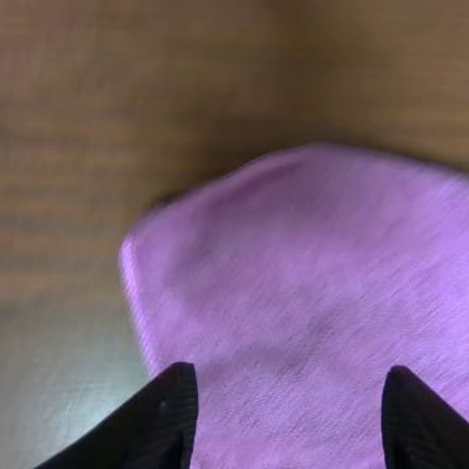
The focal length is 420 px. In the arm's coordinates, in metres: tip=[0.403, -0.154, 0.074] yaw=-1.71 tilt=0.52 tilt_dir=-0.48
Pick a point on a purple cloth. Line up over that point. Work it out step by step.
Purple cloth: at (349, 262)
Going straight down, the gripper lands at: (249, 322)
Offset right in the picture ≈ 0.042 m
Offset up in the picture ≈ 0.024 m
Picture right, in the arm's axes = (cos(yaw), sin(yaw)) = (cos(-1.71), sin(-1.71)) = (-0.139, -0.990)
Picture up, in the arm's axes = (-sin(yaw), cos(yaw)) = (0.990, -0.139)
Move = offset right × picture right + offset up × picture up = 0.042 × (-0.139, -0.990) + 0.024 × (0.990, -0.139) = (0.018, -0.045) m
New position = tip + move = (0.403, -0.154) + (0.018, -0.045) = (0.421, -0.199) m
Length of the move = √(0.018² + (-0.045)²) = 0.048 m
Lined up before the move (within 0.02 m)? 0.048 ≥ 0.02, so no
